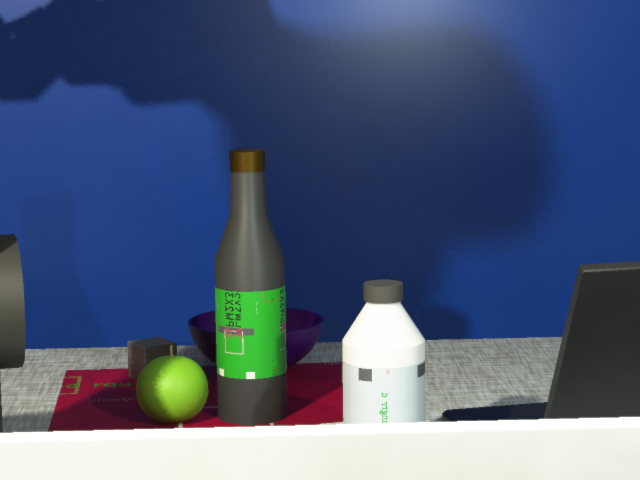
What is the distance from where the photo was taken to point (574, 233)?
6.644 ft

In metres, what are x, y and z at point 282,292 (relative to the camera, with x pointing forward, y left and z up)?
(1.516, 0.032, -0.045)

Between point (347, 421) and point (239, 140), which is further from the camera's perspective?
point (239, 140)

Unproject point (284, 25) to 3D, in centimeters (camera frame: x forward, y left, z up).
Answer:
(197.4, 3.9, 23.7)

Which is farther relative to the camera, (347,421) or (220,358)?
(220,358)

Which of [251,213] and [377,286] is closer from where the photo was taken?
[377,286]

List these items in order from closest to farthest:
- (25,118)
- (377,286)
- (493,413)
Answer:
(377,286)
(493,413)
(25,118)

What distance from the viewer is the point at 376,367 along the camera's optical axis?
134.0 cm

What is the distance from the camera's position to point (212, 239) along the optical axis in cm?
200.9

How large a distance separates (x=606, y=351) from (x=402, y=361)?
0.178 meters

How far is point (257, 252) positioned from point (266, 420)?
145 millimetres

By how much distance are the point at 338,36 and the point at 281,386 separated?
22.67 inches

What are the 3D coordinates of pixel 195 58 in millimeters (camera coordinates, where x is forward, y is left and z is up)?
(1975, 138, 201)

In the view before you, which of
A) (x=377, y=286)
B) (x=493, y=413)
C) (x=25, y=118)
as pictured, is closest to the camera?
(x=377, y=286)

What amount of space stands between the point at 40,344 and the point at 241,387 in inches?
22.31

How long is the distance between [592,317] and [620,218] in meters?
0.840

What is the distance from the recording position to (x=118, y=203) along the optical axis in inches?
78.64

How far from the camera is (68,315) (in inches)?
79.35

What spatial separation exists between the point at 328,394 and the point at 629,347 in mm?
443

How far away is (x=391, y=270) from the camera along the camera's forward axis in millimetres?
2023

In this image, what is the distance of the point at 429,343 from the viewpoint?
5.964 feet

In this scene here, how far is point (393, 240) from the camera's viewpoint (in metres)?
2.018

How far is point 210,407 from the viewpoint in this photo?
157.5 cm
